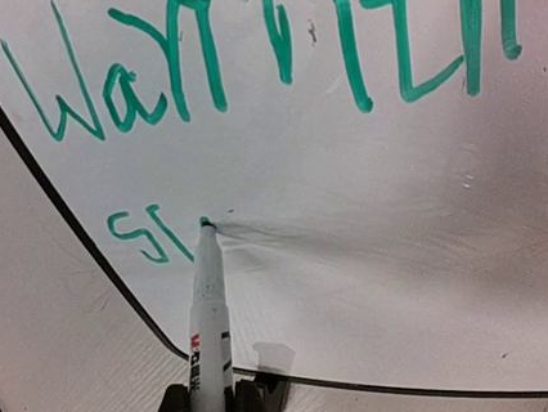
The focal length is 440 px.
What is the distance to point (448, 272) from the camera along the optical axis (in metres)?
0.131

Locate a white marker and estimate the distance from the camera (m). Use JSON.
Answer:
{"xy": [209, 317], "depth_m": 0.106}

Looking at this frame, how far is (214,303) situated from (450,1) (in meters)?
0.088

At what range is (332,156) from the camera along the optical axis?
111mm

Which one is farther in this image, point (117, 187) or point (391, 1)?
point (117, 187)

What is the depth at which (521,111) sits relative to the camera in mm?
92

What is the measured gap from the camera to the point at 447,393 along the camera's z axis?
18.0cm

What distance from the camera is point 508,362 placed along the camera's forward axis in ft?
0.514

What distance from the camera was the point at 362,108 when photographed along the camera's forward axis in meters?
0.100

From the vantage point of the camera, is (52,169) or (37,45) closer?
(37,45)

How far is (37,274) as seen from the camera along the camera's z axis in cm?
29.2

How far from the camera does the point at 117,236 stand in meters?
0.158

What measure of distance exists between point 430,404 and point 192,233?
6.07 inches

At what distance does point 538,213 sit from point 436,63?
0.182 feet

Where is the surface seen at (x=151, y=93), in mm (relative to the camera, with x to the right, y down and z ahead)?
(-32, -29, 109)

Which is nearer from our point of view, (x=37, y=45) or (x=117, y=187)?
(x=37, y=45)

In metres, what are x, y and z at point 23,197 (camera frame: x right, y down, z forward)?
(-0.202, -0.005, 0.320)

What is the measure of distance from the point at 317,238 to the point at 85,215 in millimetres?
85
